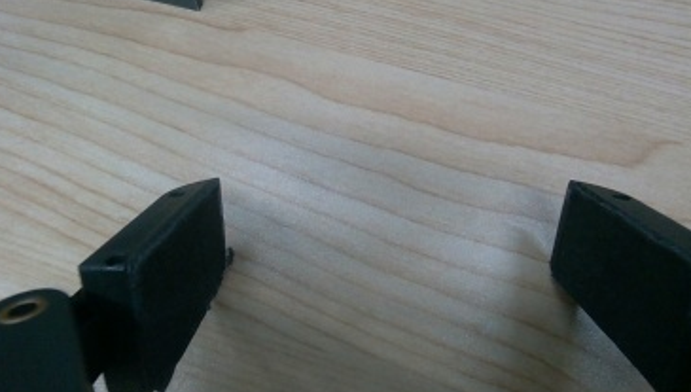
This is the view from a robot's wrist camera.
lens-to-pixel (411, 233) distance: 107 mm
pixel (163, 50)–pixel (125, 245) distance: 94 mm
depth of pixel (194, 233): 78 mm
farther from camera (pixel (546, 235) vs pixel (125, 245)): pixel (546, 235)
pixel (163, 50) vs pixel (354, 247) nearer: pixel (354, 247)
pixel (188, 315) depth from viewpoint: 77 mm
